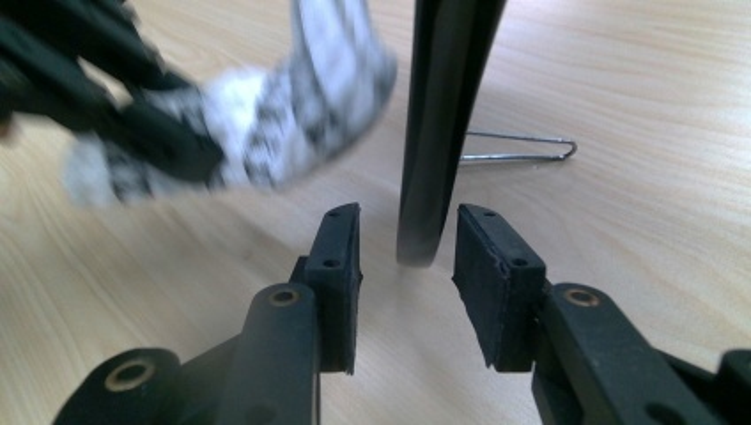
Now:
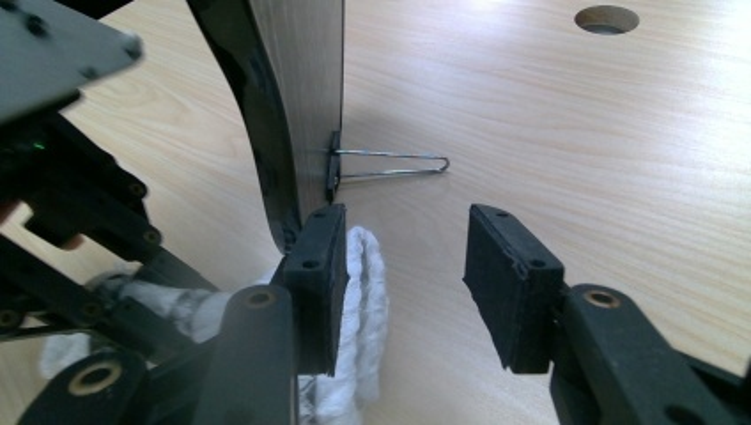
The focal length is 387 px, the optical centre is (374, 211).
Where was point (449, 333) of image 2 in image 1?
hidden
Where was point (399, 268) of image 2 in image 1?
hidden
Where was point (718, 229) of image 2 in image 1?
out of view
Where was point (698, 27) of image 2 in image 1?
out of view
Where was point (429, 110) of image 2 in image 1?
[540, 82]
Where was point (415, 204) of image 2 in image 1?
[534, 196]
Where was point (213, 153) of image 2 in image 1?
hidden
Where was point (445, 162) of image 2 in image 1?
[571, 146]
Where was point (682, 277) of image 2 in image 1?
out of view
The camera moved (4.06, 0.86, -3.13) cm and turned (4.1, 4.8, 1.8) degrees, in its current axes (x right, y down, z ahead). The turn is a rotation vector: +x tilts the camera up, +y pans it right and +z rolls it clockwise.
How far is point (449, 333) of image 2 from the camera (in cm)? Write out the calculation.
Same point in image 1: hidden, so can't triangulate
Depth ≈ 18.6 cm
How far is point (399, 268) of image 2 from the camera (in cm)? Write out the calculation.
Same point in image 1: hidden, so can't triangulate
Depth ≈ 21.1 cm
